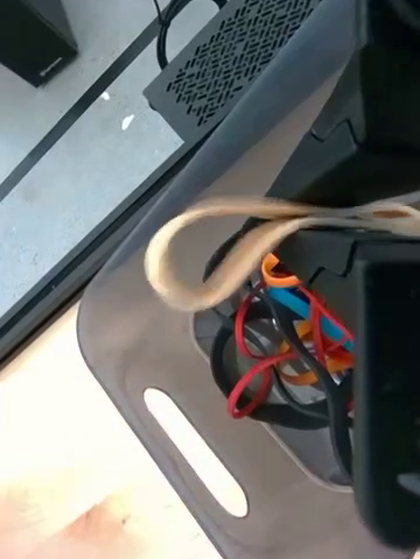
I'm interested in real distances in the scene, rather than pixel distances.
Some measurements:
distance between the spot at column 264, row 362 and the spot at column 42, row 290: 15.7 cm.
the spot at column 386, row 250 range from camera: 4.0 cm.
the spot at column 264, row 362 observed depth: 16.0 cm.
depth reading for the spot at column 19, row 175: 153.8 cm.
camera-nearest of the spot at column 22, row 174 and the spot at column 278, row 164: The spot at column 278, row 164.
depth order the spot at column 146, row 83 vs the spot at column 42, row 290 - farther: The spot at column 146, row 83.
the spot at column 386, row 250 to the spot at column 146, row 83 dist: 149.5 cm.
